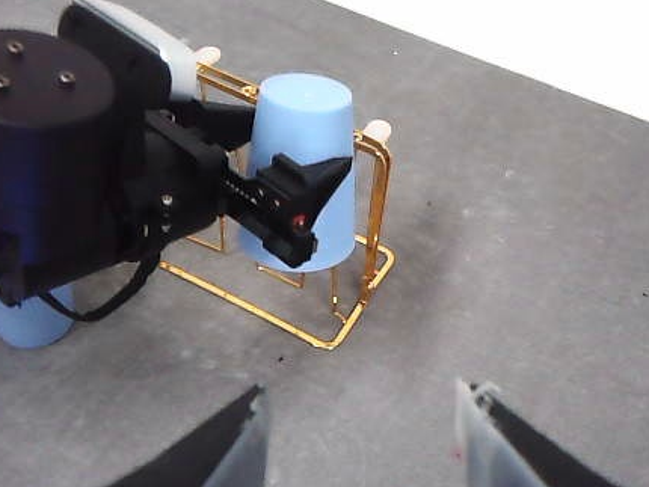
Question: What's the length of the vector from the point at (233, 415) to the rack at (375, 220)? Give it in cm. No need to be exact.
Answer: 41 centimeters

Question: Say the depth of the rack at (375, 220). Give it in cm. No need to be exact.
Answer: 51 centimeters

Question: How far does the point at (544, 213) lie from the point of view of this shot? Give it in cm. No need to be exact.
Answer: 68 centimeters

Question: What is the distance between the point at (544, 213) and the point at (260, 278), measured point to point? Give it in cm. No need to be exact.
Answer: 30 centimeters

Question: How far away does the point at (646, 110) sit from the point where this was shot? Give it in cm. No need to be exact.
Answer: 80 centimeters

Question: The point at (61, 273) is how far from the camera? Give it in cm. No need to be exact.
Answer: 32 centimeters

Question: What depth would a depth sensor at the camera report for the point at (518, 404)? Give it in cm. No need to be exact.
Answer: 53 centimeters

